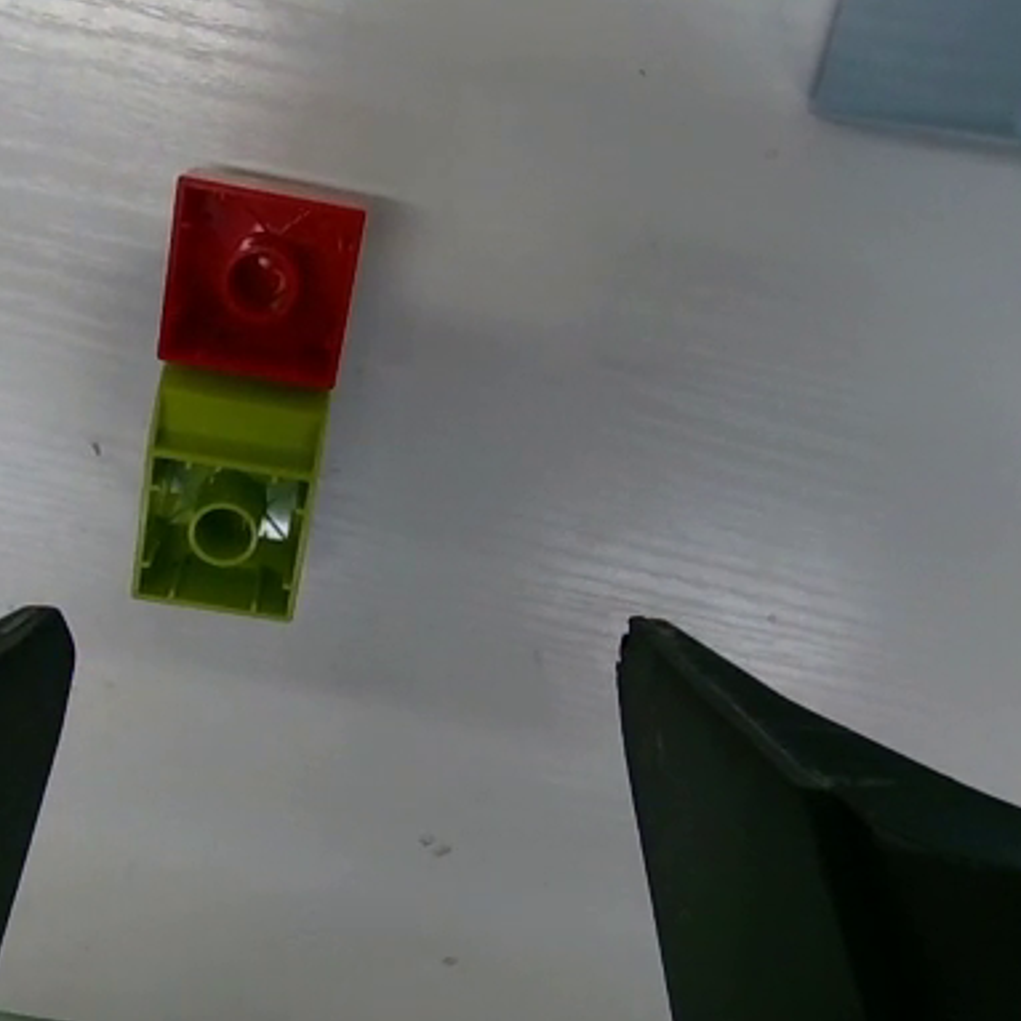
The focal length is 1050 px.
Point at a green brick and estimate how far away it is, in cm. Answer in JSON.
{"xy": [233, 443], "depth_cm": 19.3}
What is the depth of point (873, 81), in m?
0.175
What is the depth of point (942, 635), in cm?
24.7
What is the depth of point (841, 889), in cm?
7.4
